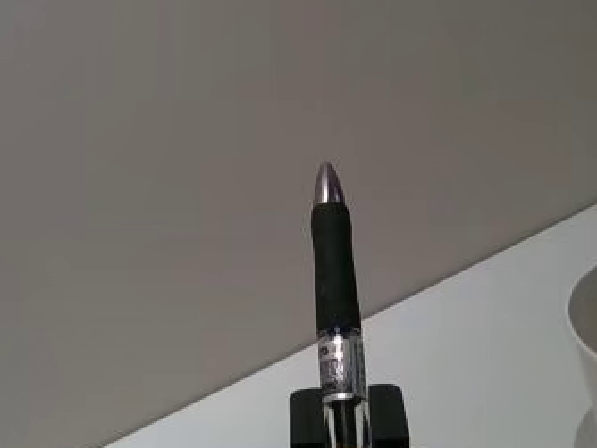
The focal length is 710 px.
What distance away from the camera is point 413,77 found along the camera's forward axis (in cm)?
45.1

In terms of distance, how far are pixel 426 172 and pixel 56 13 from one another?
10.09 inches

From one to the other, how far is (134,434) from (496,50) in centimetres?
34.9

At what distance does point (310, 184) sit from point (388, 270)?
94 millimetres

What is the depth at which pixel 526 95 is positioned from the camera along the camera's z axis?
48.5 centimetres

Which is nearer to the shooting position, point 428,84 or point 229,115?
point 229,115

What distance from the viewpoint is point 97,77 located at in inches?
15.21

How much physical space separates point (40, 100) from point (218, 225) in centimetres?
13.0

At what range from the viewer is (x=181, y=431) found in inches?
18.09

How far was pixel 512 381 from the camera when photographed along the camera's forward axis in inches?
16.62

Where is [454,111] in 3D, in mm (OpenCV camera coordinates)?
(106, -77, 471)

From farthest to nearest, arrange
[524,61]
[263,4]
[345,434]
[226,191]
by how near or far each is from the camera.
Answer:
[524,61], [226,191], [263,4], [345,434]

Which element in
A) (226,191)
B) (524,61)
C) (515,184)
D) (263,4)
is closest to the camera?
(263,4)

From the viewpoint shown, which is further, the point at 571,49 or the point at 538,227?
the point at 538,227

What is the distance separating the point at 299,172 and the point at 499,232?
17.1cm

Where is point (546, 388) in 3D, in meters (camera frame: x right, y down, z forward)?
(0.144, 0.095, 0.410)

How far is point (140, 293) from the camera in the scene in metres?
0.45

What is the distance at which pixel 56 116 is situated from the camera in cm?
38.8

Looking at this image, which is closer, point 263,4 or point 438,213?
point 263,4

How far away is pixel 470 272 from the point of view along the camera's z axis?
0.52 m

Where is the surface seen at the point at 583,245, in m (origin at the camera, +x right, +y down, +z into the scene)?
(0.206, 0.015, 0.503)

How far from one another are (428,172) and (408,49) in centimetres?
8.9

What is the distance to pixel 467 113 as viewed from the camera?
0.47 m
